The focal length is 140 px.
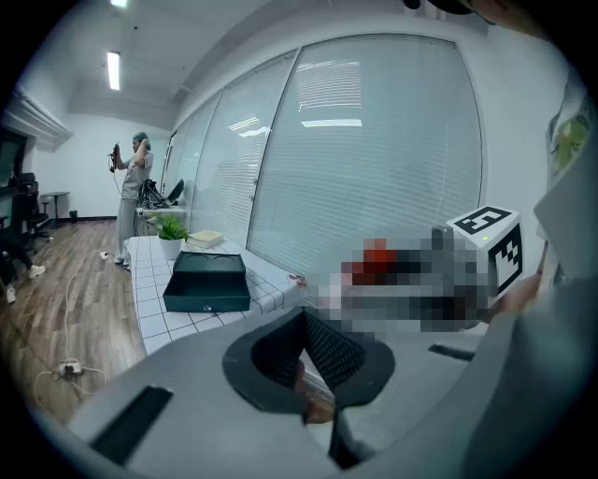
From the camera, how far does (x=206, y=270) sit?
1.365 ft

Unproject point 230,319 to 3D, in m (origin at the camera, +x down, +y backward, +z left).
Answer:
(0.225, -0.341, 0.194)

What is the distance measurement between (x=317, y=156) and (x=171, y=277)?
758 millimetres

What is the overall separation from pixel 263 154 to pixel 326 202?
51.9 centimetres

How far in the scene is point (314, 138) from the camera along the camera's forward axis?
0.625 meters

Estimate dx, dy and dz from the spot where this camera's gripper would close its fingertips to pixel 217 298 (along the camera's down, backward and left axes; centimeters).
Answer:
(10.9, -22.5, 23.2)

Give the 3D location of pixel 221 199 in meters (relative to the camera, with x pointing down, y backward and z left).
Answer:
(-0.313, -1.018, 0.619)

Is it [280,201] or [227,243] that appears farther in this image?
[227,243]

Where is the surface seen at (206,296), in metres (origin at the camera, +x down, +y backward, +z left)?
(0.181, -0.383, 0.294)

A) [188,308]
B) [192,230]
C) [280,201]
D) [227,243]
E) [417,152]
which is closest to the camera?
[188,308]

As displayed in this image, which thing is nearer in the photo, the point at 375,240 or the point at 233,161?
the point at 375,240

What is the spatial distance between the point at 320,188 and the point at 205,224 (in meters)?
1.141

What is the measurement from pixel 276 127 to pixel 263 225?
622mm

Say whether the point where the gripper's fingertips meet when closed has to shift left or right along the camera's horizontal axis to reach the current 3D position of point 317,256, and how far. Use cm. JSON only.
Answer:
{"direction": "right", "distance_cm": 7.4}

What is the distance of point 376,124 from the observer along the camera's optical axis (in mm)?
477

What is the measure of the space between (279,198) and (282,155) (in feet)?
0.823

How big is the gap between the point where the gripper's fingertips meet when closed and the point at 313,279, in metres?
0.586

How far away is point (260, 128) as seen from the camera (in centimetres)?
79.0

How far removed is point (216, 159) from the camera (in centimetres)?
106.4

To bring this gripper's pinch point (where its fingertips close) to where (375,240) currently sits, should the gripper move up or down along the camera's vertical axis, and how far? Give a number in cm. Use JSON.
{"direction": "up", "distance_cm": 4.6}

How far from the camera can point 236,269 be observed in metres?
0.480

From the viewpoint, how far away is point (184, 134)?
66.67 inches

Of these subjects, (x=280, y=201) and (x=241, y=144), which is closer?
(x=280, y=201)

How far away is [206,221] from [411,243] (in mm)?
1502

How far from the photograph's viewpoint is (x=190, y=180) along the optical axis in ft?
4.592

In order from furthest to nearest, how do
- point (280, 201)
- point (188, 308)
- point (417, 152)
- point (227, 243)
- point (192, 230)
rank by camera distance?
point (192, 230)
point (227, 243)
point (280, 201)
point (417, 152)
point (188, 308)

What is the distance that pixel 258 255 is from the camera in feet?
2.796
